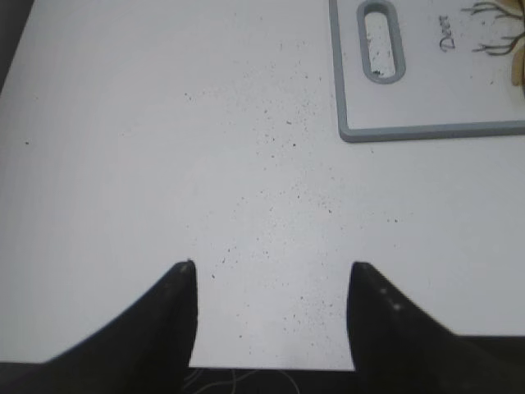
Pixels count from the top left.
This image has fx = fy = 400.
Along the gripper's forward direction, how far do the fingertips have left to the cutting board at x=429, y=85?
11.4 in in the pointing direction.
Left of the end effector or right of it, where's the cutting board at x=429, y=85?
Right, as far as I can tell.
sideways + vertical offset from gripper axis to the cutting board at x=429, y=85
Go 5.9 in to the right and 1.0 in up.
